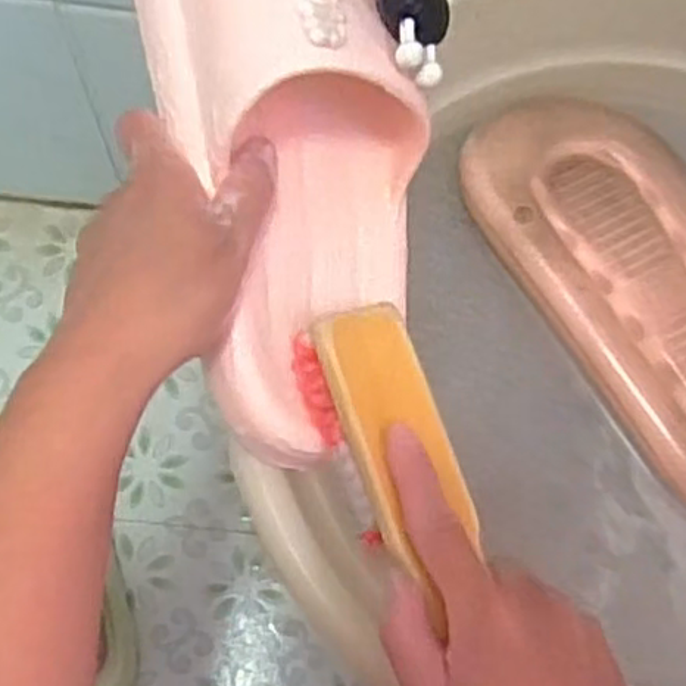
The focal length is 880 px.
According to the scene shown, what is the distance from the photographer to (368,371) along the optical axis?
1.170 feet

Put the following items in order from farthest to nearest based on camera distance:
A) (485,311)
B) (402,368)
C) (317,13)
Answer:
1. (485,311)
2. (402,368)
3. (317,13)

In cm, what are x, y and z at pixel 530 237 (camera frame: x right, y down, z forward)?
(10.1, -5.5, 49.5)

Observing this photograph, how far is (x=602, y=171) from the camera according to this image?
20.20 inches

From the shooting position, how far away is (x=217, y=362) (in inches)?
14.13

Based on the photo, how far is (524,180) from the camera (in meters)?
0.511

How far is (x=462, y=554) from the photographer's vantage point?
315mm

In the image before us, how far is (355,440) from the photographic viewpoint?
0.346 m

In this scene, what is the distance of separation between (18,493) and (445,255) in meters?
0.317

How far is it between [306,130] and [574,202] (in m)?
0.189

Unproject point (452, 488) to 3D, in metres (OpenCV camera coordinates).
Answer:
(0.043, 0.058, 0.347)

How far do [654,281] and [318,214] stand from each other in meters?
0.214

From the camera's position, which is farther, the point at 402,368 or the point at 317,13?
the point at 402,368

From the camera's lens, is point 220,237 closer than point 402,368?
Yes

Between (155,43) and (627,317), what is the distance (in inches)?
11.15

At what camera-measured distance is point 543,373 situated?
1.677ft

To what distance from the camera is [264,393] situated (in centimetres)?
35.8

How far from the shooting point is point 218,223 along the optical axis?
33.0 cm

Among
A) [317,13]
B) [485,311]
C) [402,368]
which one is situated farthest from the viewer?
[485,311]

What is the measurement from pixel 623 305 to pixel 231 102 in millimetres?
262

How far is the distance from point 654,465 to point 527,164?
0.180m

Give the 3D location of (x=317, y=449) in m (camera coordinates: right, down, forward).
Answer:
(-0.011, 0.045, 0.364)

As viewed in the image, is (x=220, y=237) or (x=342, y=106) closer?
(x=220, y=237)
